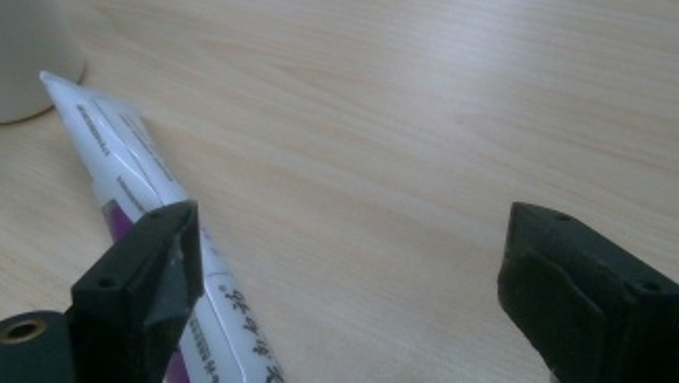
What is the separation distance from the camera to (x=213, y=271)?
0.135m

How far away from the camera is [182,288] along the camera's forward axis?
0.081 metres

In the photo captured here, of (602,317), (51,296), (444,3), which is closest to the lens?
(602,317)

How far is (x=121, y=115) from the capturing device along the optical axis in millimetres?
180

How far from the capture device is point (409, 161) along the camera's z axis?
0.202 metres

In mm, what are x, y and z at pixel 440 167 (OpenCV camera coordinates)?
(44, -10, 201)

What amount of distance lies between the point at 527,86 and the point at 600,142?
0.147ft

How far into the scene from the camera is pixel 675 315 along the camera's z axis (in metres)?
0.066

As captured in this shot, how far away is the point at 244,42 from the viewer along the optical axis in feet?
0.832

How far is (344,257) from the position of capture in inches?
6.80

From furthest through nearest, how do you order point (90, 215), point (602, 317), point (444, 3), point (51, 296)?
1. point (444, 3)
2. point (90, 215)
3. point (51, 296)
4. point (602, 317)

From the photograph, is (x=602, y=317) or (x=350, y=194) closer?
(x=602, y=317)

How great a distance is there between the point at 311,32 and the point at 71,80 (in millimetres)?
131

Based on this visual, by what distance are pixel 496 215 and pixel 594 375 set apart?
0.391 ft

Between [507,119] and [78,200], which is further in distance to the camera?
[507,119]

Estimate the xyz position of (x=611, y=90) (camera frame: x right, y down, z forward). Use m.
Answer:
(0.134, -0.050, 0.233)

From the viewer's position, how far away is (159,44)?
0.252 meters

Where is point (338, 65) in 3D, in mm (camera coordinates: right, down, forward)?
(-1, -67, 243)

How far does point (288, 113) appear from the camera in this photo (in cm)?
21.9

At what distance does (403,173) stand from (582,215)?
2.86 inches

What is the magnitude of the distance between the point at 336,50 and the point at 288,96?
0.146 feet

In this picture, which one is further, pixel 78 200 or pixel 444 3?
pixel 444 3

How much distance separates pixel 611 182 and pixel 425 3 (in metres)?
0.152
